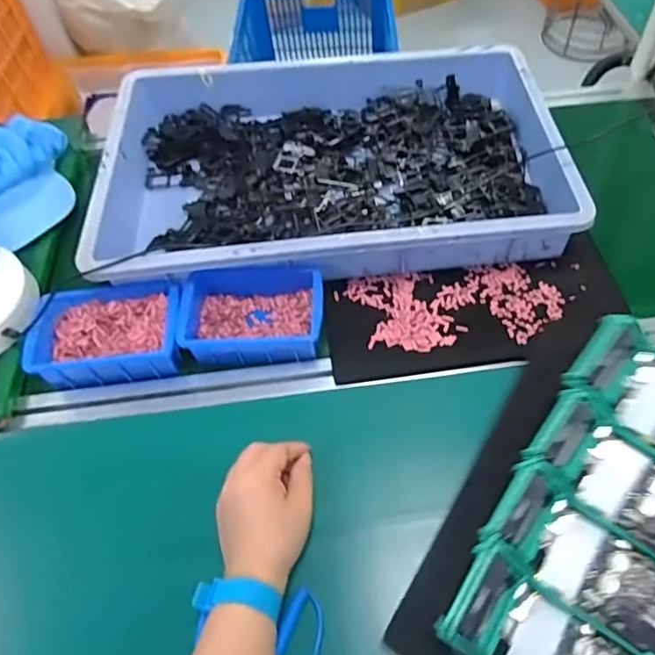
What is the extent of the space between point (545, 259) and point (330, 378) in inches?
11.75

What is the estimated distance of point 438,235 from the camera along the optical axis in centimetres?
57.4

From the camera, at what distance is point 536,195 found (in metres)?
0.684

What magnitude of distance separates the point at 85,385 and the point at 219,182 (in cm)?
30.7

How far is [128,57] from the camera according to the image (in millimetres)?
1600

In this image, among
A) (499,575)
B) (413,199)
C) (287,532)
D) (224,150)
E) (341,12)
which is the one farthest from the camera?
(341,12)

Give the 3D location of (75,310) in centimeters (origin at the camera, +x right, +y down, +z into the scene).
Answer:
(-26.8, -1.8, 62.6)

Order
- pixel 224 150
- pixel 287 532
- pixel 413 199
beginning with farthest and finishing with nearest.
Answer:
pixel 224 150 → pixel 413 199 → pixel 287 532

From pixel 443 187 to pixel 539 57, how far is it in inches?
75.12

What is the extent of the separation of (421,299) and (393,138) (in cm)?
27.6

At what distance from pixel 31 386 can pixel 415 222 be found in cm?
47.5

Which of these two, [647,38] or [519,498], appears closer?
[519,498]

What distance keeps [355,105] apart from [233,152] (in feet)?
0.641

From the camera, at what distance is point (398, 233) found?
1.916ft

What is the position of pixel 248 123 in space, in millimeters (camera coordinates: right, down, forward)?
(-111, -296, 817)

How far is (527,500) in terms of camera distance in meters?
0.414

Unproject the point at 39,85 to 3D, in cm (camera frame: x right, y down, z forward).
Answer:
(-71.8, -61.2, 149.2)

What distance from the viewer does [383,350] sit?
1.931 ft

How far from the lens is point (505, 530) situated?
15.85 inches

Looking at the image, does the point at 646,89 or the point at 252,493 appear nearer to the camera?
the point at 252,493

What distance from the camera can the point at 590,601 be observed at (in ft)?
1.325

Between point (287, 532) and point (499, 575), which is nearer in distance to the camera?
point (499, 575)

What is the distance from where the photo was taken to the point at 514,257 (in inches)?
24.78
